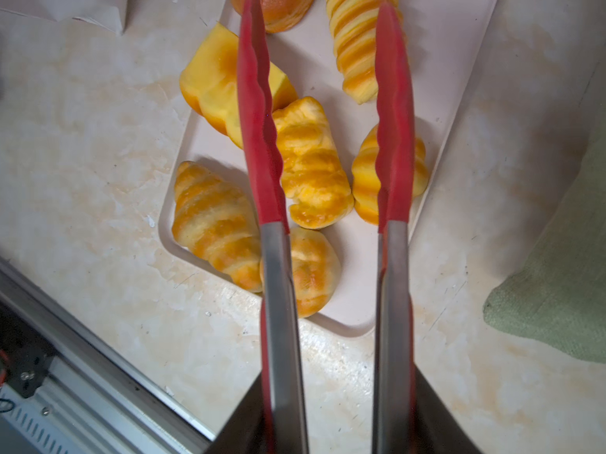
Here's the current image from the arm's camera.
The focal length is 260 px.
Q1. If the croissant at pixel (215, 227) were reflected across the gripper in the camera view, which side of the gripper would it end up on, left or right?
A1. Right

Q2. If the image were mirrored left to right before planning, on which side, right or left, would the tray at pixel (444, 25) appear?
A2. Left

Q3. To close the sideways distance to the croissant, should the arm shift right or left as seen by the wrist camera?
A3. Left

